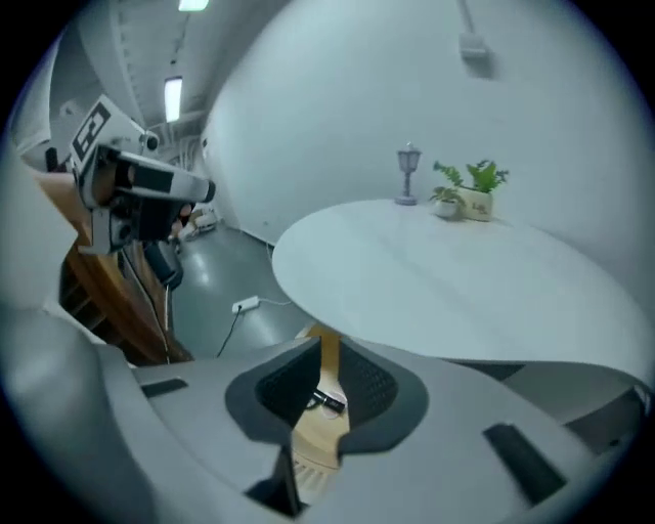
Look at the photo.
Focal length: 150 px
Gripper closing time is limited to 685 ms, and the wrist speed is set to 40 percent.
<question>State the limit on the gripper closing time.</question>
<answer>685 ms</answer>
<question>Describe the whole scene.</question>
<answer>A fisheye view shows a room with pale walls, a grey floor and bright ceiling lights. A rounded white table on the right holds a small lamp-post-shaped ornament and potted green plants. Parts of a gripper fill the bottom of the view, and a device with a black-and-white square marker is on the left.</answer>
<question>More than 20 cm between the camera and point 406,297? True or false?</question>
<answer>False.</answer>
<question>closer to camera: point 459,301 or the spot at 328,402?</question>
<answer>Point 459,301.</answer>
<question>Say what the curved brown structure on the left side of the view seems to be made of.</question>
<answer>It seems to be made of wood.</answer>
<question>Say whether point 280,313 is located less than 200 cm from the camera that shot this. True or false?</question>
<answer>True.</answer>
